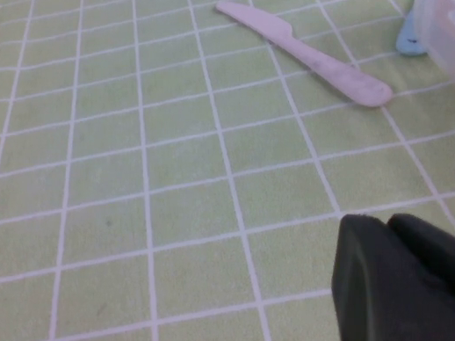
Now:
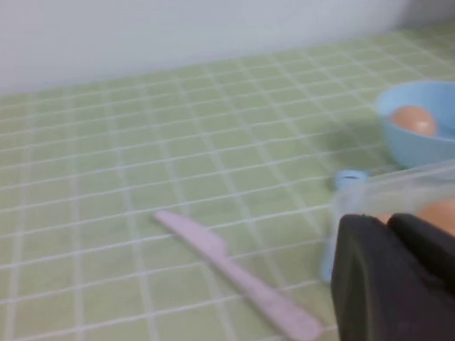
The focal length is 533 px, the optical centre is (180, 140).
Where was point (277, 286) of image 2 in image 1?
[347, 61]
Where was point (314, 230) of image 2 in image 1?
[391, 8]
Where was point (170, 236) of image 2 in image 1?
[234, 25]
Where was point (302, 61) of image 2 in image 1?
out of view
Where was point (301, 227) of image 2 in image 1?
[379, 6]
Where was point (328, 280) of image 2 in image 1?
[405, 52]
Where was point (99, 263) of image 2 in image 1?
[160, 52]
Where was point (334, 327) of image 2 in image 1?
[405, 93]
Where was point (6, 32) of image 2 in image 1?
out of view
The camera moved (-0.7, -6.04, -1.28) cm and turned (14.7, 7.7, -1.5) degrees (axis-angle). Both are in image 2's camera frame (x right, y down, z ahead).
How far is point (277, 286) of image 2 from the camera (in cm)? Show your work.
In image 1: (347, 61)
Lens distortion: small
Corrected for the turn = (347, 61) rotated by (-14.7, -7.7, 1.5) degrees = (270, 202)
Shift in y = 202 - 286 = -84 px
Pixels from centre = 202 - 140 = 62 px
Depth = (focal length * move down - pixels from centre * move ahead) / shift = (533 * (-6.04) - 62 * (-1.28)) / (-84) = (-3219.32 - (-79.36)) / (-84) = -3139.96 / (-84) = 37.4 cm
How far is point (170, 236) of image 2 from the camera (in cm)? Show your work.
In image 1: (234, 25)
Lens distortion: small
Corrected for the turn = (234, 25) rotated by (-14.7, -7.7, 1.5) degrees = (163, 164)
Shift in y = 164 - 236 = -72 px
Pixels from centre = 164 - 140 = 24 px
Depth = (focal length * move down - pixels from centre * move ahead) / shift = (533 * (-6.04) - 24 * (-1.28)) / (-72) = (-3219.32 - (-30.72)) / (-72) = -3188.6 / (-72) = 44.3 cm
